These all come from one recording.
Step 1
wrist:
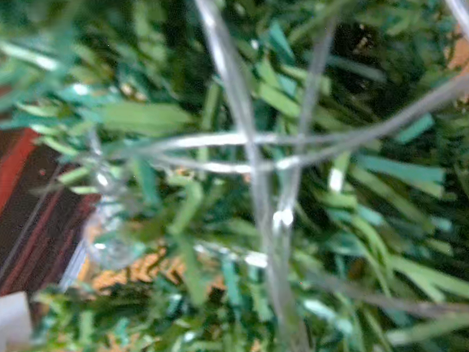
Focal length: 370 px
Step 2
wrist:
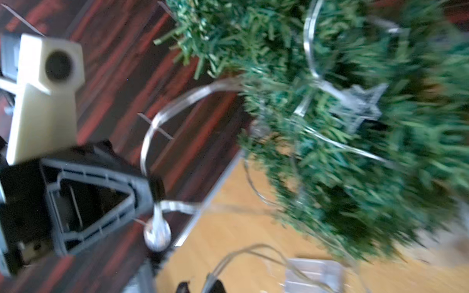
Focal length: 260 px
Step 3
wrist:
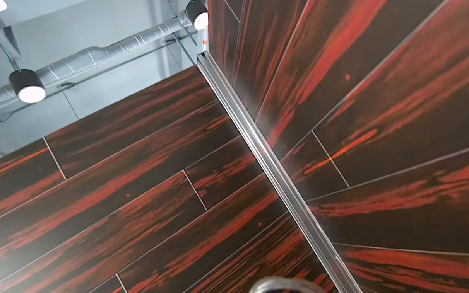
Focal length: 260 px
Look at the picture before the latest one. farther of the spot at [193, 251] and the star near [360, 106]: the spot at [193, 251]
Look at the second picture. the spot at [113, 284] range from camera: 27.7 inches
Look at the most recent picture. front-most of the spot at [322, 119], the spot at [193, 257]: the spot at [322, 119]
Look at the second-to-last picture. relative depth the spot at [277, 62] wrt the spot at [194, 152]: -21.6 inches
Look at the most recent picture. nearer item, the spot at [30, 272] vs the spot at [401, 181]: the spot at [401, 181]
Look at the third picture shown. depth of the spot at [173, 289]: 22.5 inches
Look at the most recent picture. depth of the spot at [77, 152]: 24.9 inches
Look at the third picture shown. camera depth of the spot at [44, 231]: 22.4 inches
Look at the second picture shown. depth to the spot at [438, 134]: 6.0 inches
